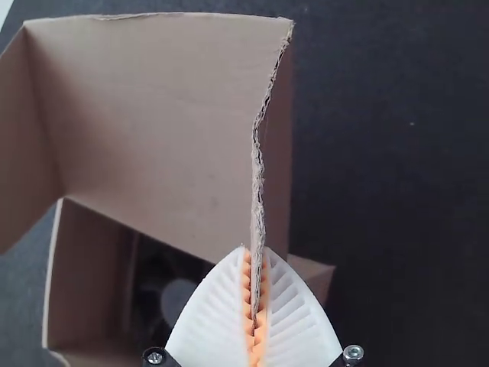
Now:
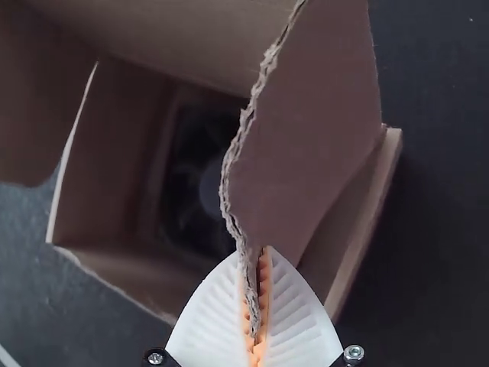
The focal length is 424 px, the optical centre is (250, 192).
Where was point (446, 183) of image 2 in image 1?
[378, 293]
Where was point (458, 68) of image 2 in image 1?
[393, 179]
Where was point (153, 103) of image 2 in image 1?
[119, 226]
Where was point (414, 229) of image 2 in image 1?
[348, 335]
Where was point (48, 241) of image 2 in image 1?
[44, 346]
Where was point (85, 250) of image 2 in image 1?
[75, 353]
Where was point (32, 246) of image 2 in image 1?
[39, 330]
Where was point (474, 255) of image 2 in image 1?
[407, 354]
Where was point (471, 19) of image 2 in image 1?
[411, 120]
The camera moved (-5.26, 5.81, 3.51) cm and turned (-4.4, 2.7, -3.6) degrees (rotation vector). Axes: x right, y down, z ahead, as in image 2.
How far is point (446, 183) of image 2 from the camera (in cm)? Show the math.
Same point in image 1: (378, 293)
Lens distortion: too large to triangulate
Estimated depth ~ 23.6 cm
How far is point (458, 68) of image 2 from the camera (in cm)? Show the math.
Same point in image 1: (393, 179)
Lens distortion: too large to triangulate
Estimated depth ~ 23.3 cm
